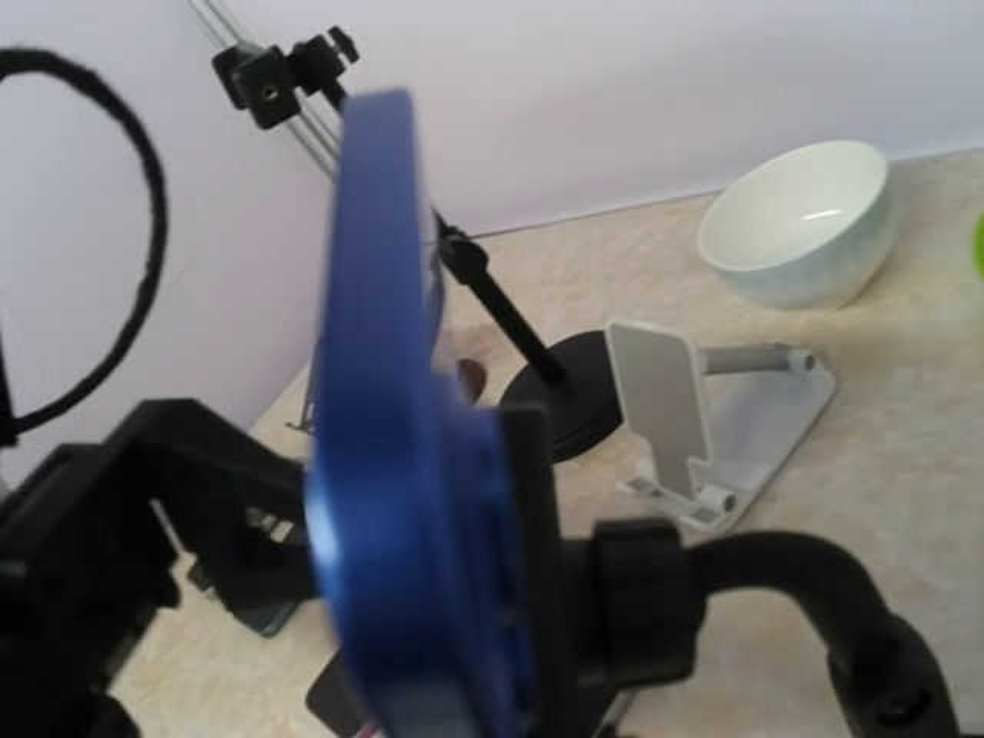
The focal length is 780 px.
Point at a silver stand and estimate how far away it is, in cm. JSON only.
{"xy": [754, 446], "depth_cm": 39.9}
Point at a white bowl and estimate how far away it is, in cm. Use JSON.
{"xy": [797, 234], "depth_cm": 46.7}
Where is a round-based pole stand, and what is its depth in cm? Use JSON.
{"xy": [581, 400], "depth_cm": 49.5}
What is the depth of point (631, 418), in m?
0.402
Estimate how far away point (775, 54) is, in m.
0.528
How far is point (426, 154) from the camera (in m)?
0.880
